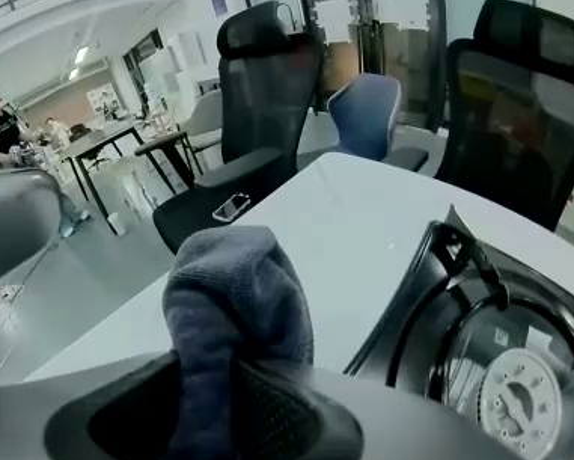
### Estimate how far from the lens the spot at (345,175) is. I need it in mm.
Estimated at 424 millimeters.

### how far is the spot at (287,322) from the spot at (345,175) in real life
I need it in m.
Just about 0.369 meters.

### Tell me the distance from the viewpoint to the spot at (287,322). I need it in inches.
About 3.8 inches from the camera.

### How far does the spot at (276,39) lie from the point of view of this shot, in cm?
Around 62.3 centimeters.

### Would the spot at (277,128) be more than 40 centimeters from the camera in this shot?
yes

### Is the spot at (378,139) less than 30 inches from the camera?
no

